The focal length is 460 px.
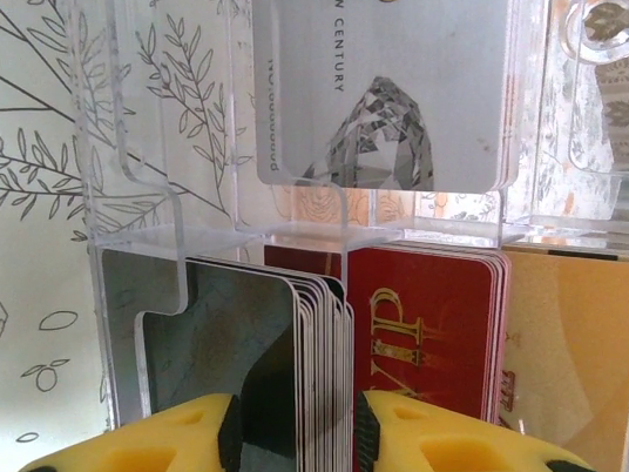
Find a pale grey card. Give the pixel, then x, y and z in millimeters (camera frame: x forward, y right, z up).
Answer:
(384,74), at (85, 13, 30)

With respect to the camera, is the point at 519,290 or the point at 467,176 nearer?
the point at 467,176

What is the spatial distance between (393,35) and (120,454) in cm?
8.3

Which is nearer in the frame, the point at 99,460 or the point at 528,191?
the point at 99,460

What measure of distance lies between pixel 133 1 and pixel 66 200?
50 millimetres

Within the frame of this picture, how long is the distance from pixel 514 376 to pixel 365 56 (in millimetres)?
110

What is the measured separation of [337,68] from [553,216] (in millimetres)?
356

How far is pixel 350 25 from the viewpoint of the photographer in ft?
0.283

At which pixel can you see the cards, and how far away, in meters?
(319, 344), 0.086 meters

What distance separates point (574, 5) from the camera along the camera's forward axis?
1.170 feet

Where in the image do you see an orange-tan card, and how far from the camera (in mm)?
(577, 356), 142 mm

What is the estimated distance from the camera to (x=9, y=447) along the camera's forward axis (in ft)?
0.325

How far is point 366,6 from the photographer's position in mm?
84

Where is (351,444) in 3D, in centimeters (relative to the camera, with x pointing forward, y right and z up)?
(10.1, 0.8, -4.6)

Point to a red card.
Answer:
(419,356)

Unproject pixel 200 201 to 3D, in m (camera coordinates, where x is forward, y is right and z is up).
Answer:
(0.129, -0.033, 0.010)

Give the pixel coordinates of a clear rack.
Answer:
(137, 191)

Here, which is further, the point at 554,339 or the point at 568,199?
the point at 568,199

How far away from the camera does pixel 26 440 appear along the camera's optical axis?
101 millimetres

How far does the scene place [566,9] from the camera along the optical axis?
344mm

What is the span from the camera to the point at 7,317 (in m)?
0.096

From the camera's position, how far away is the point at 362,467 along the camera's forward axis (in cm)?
8.9
